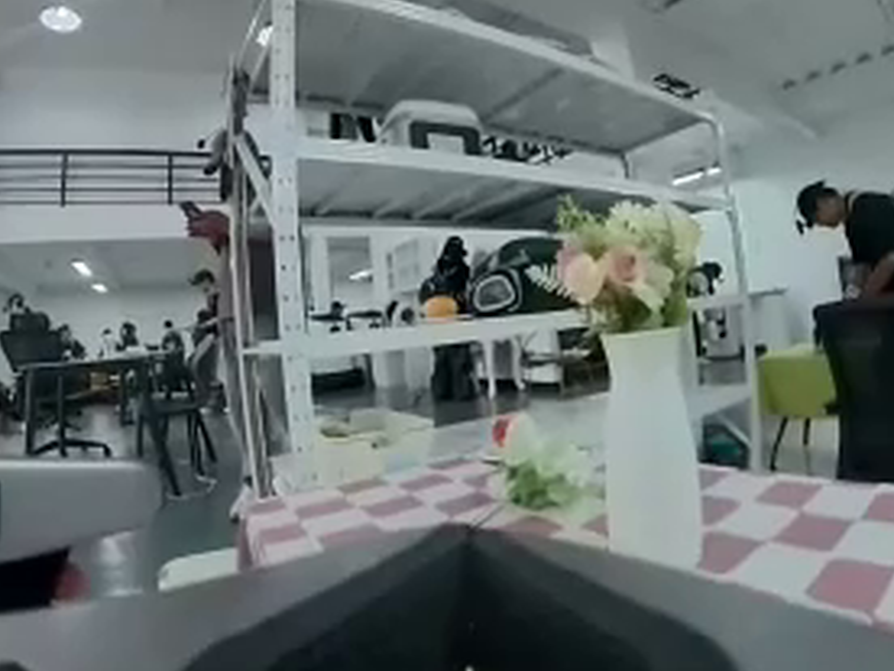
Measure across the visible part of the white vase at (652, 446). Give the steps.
True span ≈ 8.0 cm
Endpoints: (606, 449), (690, 445)
Apparent span = sqrt((690 - 606)^2 + (449 - 445)^2) = 84 px
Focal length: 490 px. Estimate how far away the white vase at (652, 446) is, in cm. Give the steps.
Distance = focal length * true span / apparent span = 490 * 8.0 / 84 = 46.7 cm
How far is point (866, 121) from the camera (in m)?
4.102
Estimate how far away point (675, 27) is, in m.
2.961
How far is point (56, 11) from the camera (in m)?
3.528
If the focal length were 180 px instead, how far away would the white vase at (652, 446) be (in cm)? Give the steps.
Distance = focal length * true span / apparent span = 180 * 8.0 / 84 = 17.1 cm
